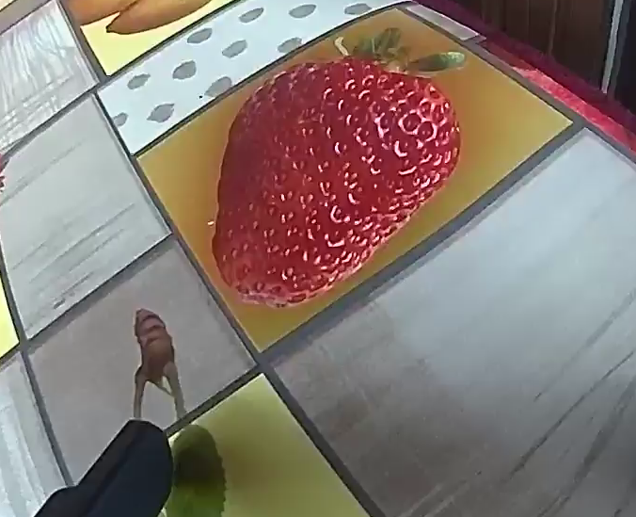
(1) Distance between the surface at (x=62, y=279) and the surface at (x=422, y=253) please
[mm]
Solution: 99 millimetres
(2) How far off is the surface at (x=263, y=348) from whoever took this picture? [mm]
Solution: 127 millimetres
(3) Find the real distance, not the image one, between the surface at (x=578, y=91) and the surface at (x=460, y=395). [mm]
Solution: 95 millimetres
